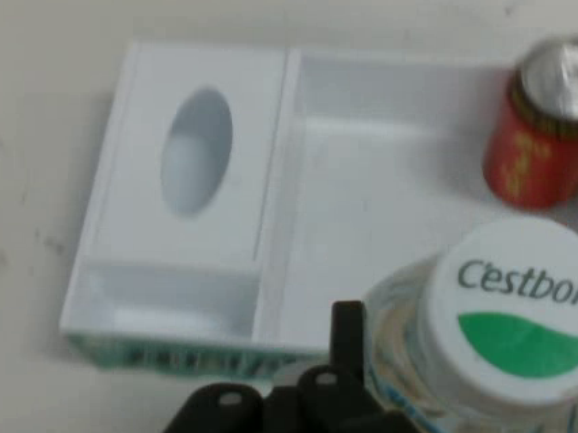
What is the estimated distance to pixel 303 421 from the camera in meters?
0.14

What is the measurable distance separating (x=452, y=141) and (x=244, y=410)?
1.459 feet

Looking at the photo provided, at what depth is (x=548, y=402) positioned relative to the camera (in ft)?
0.45

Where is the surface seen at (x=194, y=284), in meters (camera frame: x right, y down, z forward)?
(-0.053, 0.038, 0.464)

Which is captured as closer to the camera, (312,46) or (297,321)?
(297,321)

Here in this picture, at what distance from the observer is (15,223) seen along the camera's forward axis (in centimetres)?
55.4

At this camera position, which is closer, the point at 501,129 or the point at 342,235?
the point at 501,129

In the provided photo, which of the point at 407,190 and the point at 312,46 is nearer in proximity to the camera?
the point at 407,190

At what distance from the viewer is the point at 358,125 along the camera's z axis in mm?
565

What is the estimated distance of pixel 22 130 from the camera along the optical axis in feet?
1.92

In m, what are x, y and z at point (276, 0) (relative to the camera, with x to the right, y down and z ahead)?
(-0.009, -0.162, 0.626)

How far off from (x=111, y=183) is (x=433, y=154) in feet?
0.70

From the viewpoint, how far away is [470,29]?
1.984 feet

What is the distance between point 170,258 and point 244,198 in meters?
0.05

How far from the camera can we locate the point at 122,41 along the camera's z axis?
0.62 meters

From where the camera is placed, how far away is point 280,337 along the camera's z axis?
502 mm

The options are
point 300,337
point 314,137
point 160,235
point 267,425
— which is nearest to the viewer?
point 267,425

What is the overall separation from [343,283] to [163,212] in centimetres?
12.4

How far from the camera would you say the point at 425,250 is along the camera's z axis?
1.714 feet

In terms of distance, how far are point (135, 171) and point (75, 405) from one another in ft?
0.48

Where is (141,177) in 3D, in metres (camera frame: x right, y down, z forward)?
(-0.085, -0.023, 0.479)

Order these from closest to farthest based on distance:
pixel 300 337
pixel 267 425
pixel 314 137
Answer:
pixel 267 425 < pixel 300 337 < pixel 314 137
